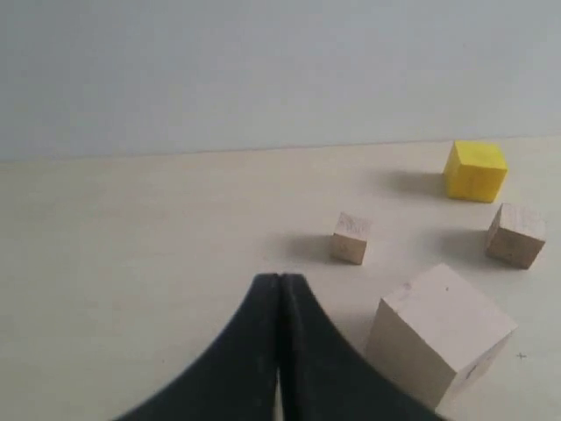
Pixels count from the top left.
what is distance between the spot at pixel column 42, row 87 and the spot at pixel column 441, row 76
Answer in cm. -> About 55.9 cm
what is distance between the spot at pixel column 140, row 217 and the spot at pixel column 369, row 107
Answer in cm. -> About 37.2 cm
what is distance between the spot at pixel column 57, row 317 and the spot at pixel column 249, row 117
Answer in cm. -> About 36.3 cm
